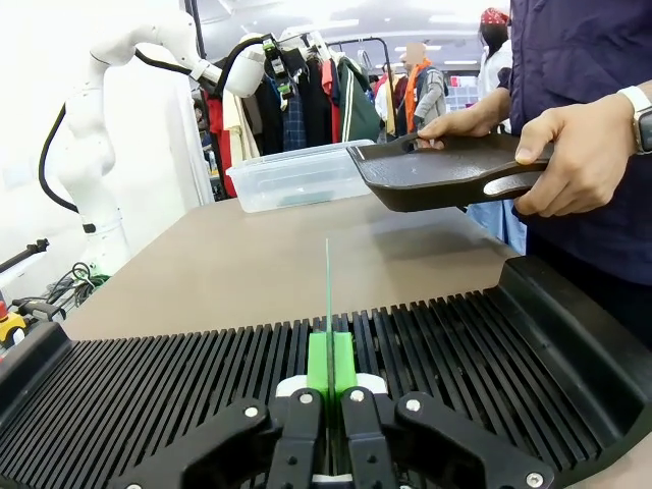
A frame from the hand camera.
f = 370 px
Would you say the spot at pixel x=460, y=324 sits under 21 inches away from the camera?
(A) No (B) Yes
(B)
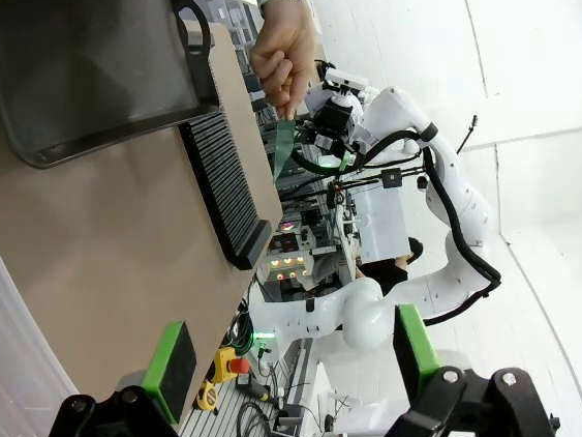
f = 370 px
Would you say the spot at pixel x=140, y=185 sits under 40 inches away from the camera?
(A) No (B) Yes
(B)
